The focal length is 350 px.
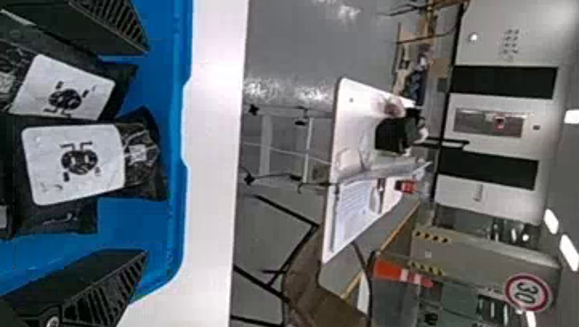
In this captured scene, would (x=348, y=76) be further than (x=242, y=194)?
Yes

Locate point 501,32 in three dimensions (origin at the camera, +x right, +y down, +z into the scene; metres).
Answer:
(4.623, -2.869, 7.624)

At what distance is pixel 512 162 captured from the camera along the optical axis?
8.521m

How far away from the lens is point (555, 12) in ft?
23.240

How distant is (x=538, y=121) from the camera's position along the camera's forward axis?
797.9 centimetres

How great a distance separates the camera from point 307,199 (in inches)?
105.36

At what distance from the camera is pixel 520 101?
804.7cm

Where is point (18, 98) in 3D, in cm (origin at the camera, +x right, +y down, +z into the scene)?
(-19.5, -4.7, 23.8)

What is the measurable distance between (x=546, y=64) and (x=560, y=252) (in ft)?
12.661

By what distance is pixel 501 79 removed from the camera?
316.14 inches

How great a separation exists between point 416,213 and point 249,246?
7.046 m

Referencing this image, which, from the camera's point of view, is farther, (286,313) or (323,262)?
(286,313)

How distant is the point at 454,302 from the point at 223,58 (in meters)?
11.063

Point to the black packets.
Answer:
(74, 162)

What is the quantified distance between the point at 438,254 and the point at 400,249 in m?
1.284

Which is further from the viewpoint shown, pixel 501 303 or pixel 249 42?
pixel 501 303

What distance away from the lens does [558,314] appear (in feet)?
20.410

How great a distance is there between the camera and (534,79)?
25.326ft
